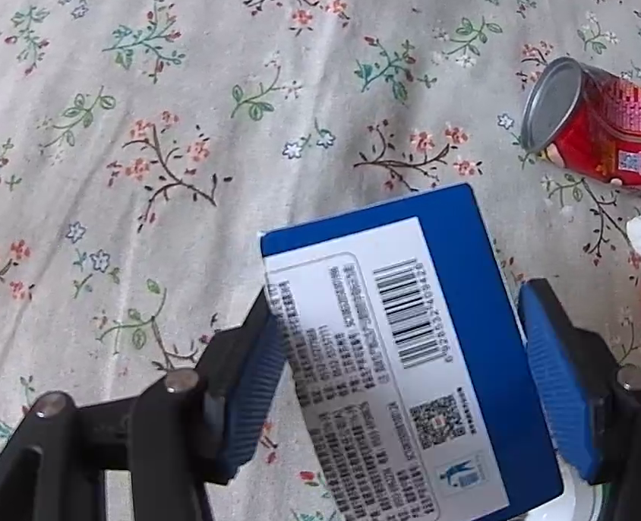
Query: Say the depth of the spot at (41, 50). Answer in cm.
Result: 20.3 cm
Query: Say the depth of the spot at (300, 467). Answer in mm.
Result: 168 mm
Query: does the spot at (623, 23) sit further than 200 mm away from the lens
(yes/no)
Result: yes
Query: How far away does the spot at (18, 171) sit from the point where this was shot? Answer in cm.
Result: 18.7 cm
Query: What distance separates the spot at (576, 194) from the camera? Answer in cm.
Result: 20.8 cm
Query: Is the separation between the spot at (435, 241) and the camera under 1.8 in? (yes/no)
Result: no
